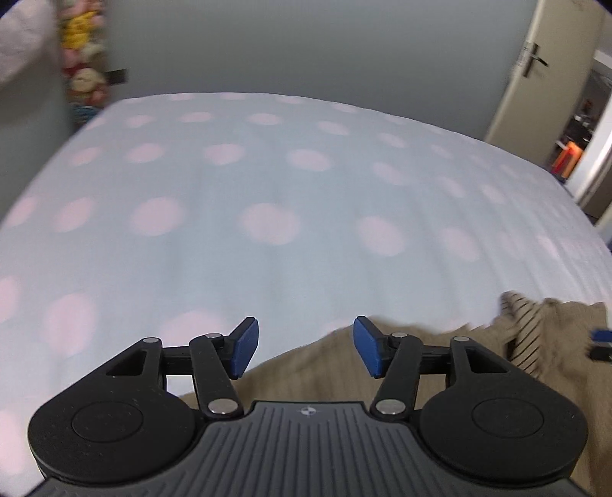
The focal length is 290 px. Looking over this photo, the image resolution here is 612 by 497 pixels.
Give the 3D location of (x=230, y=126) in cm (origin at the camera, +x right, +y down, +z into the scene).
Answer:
(-15.8, -25.7, 51.2)

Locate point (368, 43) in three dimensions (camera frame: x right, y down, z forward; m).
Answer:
(0.287, -1.047, 1.096)

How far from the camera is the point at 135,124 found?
48.5cm

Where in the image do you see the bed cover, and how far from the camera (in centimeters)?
(268,191), 39.0 centimeters

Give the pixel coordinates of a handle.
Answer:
(534, 57)

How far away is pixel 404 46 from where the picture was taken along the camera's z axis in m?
1.100

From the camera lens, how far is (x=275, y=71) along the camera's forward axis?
1190 mm

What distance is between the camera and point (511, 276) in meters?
0.373

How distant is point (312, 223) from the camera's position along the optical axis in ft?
1.187

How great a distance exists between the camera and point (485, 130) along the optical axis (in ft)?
4.679

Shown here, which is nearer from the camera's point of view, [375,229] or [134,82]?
[375,229]

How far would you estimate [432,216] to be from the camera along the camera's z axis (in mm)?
428

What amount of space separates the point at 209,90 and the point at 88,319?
1.392 meters

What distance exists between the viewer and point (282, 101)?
0.646m

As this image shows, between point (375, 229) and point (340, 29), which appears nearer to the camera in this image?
point (375, 229)

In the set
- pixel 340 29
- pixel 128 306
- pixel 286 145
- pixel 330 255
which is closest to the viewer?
pixel 128 306

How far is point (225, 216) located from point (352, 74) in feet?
4.164

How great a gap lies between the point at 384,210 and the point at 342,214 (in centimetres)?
7.1

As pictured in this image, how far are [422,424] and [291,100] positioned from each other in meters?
0.750
